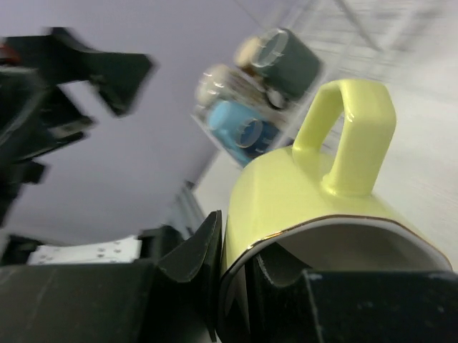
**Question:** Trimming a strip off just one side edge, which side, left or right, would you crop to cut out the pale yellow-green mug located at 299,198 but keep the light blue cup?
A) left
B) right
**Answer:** B)

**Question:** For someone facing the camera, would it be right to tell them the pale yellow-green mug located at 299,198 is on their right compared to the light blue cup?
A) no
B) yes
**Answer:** A)

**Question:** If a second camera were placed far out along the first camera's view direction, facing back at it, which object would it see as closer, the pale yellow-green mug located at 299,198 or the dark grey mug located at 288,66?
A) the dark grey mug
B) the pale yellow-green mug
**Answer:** A)

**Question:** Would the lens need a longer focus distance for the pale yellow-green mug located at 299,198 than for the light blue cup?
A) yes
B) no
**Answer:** B)

